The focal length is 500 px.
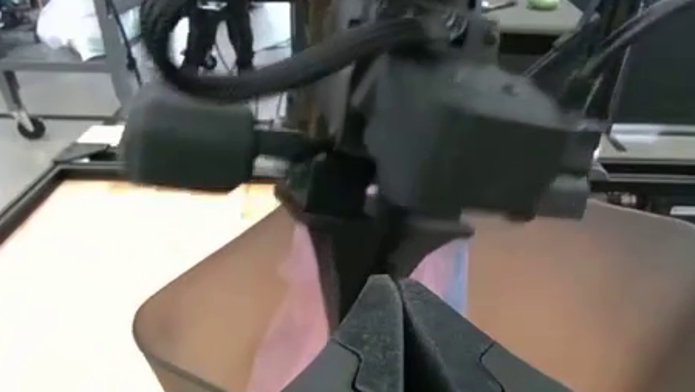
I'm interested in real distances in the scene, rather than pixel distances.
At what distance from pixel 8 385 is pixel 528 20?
970mm

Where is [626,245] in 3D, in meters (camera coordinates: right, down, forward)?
(0.176, 0.031, 0.311)

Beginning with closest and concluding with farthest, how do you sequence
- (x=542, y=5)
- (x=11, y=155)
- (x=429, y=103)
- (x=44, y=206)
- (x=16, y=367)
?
(x=429, y=103) → (x=16, y=367) → (x=44, y=206) → (x=542, y=5) → (x=11, y=155)

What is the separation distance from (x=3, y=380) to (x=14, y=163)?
7.957 ft

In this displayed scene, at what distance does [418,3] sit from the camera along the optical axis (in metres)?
0.175

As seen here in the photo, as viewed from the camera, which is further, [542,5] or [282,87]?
[542,5]

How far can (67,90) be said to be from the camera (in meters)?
3.091

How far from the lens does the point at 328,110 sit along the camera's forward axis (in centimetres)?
18.7

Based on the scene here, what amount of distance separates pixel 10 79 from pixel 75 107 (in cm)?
35.1

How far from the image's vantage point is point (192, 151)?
0.517 feet

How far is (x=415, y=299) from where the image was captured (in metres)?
0.091

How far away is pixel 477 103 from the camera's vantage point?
13.7cm

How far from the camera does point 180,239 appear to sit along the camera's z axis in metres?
0.612

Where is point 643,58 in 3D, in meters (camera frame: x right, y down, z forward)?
(1.442, -0.670, 2.430)

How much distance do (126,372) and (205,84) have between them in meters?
0.381

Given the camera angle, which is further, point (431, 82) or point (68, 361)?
point (68, 361)

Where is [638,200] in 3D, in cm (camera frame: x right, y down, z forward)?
(40.5, 0.7, 68.6)

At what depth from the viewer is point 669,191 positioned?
674mm

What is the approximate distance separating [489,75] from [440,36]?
3.1 centimetres

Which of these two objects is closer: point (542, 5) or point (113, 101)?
point (542, 5)

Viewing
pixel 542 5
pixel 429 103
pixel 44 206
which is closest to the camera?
pixel 429 103

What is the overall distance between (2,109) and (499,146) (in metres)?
3.503

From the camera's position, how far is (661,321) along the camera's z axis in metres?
0.301
